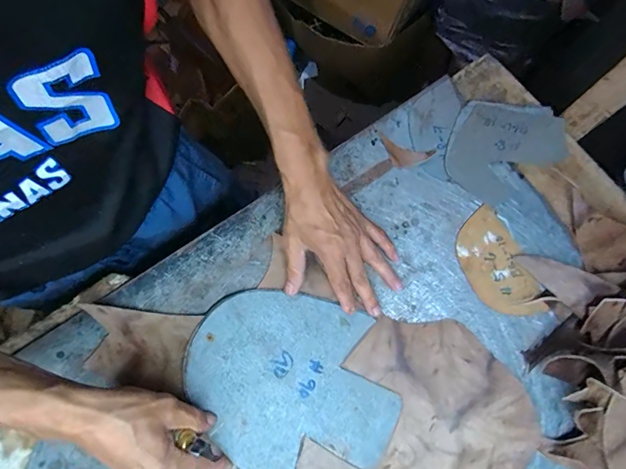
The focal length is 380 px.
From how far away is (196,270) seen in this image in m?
0.444

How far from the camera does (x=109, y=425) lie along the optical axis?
314 millimetres

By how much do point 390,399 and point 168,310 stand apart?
0.859 ft

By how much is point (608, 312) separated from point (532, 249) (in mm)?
95

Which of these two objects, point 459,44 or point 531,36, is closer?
point 531,36

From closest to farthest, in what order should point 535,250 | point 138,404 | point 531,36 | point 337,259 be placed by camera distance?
1. point 138,404
2. point 337,259
3. point 535,250
4. point 531,36

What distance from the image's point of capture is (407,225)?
1.494 feet

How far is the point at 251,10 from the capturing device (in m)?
0.354

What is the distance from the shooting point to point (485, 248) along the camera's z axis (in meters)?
0.447

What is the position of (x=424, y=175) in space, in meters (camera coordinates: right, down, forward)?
(0.136, -0.071, 0.467)

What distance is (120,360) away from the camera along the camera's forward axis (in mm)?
423

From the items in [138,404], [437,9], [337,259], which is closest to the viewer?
[138,404]

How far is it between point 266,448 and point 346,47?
128.7cm

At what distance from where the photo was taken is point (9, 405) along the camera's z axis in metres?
0.293

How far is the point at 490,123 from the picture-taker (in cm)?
47.3

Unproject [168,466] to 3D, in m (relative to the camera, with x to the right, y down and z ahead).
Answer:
(-0.126, 0.202, 0.334)

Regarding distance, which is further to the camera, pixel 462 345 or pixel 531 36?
pixel 531 36

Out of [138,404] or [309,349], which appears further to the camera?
[309,349]

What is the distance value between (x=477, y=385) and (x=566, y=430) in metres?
0.098

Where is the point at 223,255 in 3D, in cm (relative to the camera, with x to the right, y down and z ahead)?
(-10.4, 2.4, 44.8)

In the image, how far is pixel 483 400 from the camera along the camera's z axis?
0.407 metres

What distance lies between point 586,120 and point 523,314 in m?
0.241

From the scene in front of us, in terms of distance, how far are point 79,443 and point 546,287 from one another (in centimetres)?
47.8
